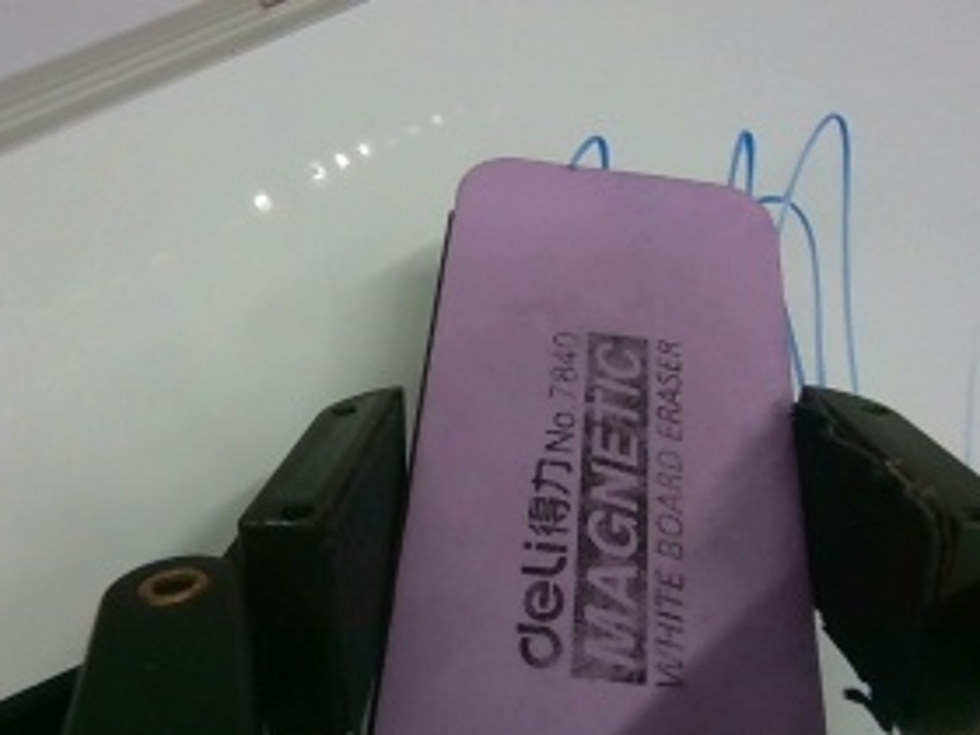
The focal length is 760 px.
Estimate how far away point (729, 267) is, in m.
0.101
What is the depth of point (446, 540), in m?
0.083
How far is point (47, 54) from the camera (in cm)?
17.2
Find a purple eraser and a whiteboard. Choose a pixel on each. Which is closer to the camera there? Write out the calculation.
Purple eraser: at (596, 708), depth: about 7.6 cm
Whiteboard: at (82, 323), depth: about 13.1 cm
Comparison: 7.6 < 13.1
Answer: purple eraser
